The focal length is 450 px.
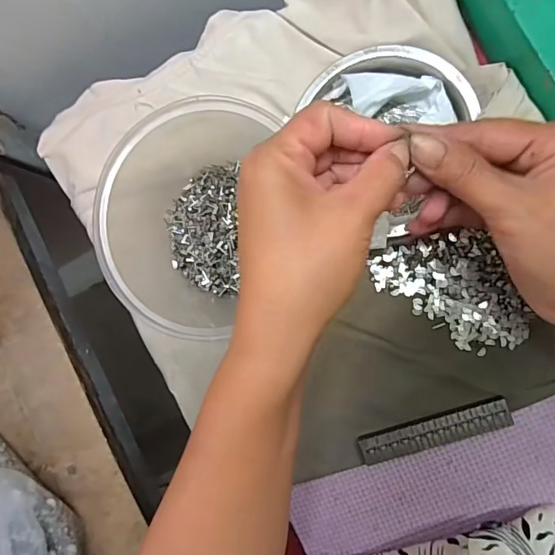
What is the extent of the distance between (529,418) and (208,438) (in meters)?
0.221

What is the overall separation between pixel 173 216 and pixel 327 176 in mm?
149

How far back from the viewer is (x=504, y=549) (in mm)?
243

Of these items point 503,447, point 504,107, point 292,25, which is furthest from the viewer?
point 292,25

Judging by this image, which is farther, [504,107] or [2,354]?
[2,354]

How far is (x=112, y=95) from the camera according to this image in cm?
36.0

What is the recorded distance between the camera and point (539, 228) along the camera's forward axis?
0.631ft

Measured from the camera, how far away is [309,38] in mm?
327

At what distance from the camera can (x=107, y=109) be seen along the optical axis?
357 millimetres

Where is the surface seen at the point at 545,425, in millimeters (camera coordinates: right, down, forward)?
(178, 98, 297)

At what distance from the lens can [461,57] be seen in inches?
11.91

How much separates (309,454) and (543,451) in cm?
15.6

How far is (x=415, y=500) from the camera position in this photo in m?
0.312

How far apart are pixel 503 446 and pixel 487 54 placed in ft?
0.874

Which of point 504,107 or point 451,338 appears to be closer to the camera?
point 504,107

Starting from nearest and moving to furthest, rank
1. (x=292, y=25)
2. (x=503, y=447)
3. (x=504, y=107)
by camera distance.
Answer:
(x=504, y=107), (x=503, y=447), (x=292, y=25)

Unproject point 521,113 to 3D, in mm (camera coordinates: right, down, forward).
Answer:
(150, -101, 275)

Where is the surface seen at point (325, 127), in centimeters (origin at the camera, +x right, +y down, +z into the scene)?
(2.1, -6.6, 19.8)

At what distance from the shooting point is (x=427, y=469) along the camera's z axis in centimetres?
31.1

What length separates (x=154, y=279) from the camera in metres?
0.325

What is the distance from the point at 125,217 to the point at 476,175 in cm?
23.2

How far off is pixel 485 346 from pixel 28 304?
328 mm
